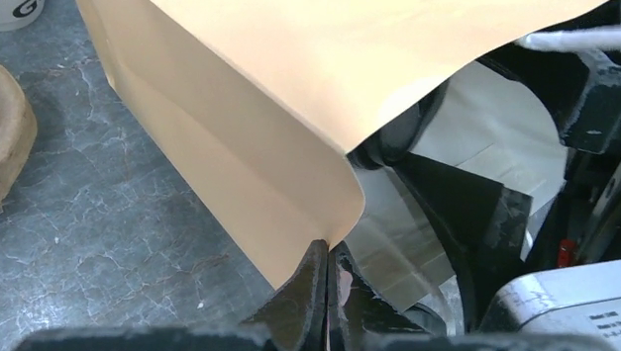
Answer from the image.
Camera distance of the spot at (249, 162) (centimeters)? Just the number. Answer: 15.3
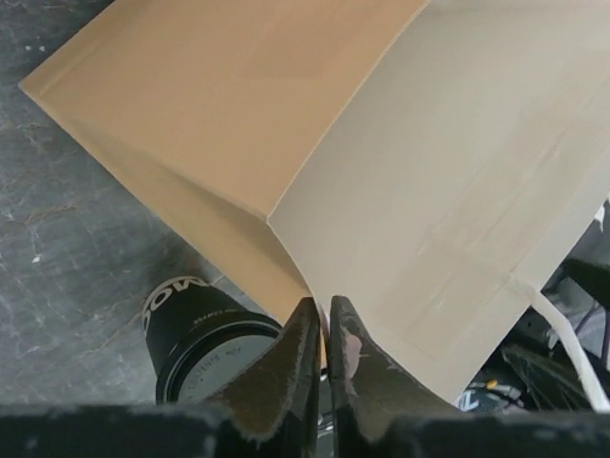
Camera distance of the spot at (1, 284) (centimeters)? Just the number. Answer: 34.7
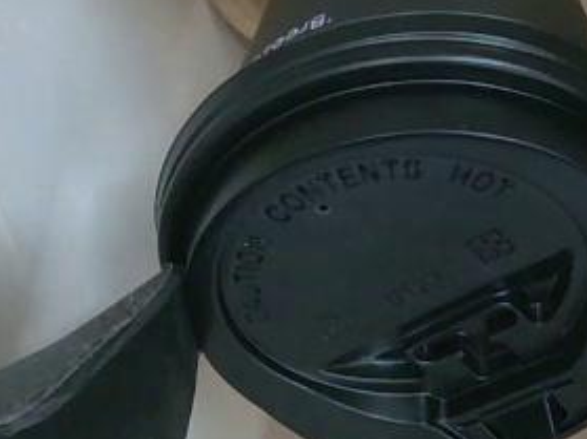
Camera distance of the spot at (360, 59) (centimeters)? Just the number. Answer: 12.6
